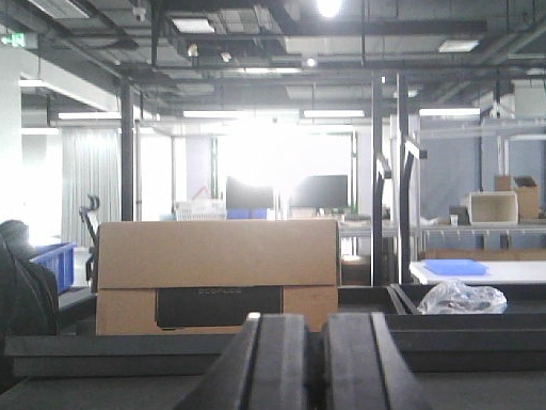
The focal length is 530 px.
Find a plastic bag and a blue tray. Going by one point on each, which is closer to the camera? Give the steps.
Plastic bag: pixel (452, 296), depth ≈ 175.3 cm
Blue tray: pixel (443, 266), depth ≈ 248.0 cm
Depths: 175.3 < 248.0
Closer: plastic bag
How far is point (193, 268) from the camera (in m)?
1.051
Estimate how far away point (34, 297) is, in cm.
126.6
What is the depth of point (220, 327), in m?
1.047
